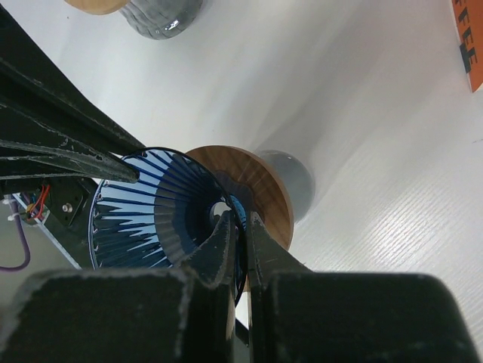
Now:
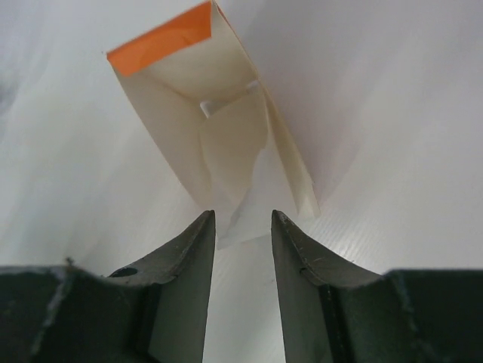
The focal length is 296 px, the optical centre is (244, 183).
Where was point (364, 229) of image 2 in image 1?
out of view
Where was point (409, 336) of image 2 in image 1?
on the gripper
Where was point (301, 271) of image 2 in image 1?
on the gripper
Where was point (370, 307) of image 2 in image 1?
on the gripper
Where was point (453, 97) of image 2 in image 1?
out of view
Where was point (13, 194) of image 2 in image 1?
[218, 52]
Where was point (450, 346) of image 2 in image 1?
on the gripper
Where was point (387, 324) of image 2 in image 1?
on the gripper
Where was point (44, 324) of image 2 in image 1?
on the gripper
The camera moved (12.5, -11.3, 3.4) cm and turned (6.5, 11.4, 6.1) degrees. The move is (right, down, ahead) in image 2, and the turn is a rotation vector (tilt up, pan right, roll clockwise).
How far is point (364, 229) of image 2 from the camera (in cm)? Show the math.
Same point in image 1: out of view, so can't triangulate
Estimated depth ≈ 24.3 cm
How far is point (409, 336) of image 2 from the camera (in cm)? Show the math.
Same point in image 1: it moves with the camera, so can't triangulate
Estimated depth ≈ 3.0 cm
